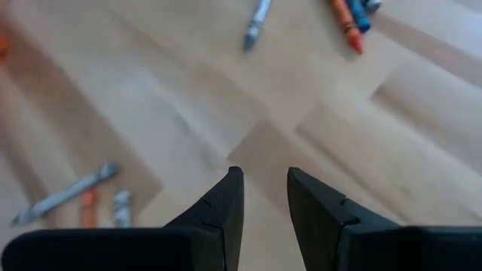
**Which side, left or right, should the arm veer to avoid clipping the grey crayon at (109, 169)?**
Right

**If the gripper closed right now aiming at the grey crayon at (109, 169), on which side of the gripper, from the camera's view, would the grey crayon at (109, 169) be left behind, left or right?**
Left

**To keep clear of the orange crayon at (354, 38), which way should the gripper head, right or left, from the camera's view?**
Left

**Suppose a haze effect is added that grows stronger toward the bottom of the picture; which of the orange crayon at (354, 38) or the grey crayon at (109, 169) looks hazier?**
The grey crayon

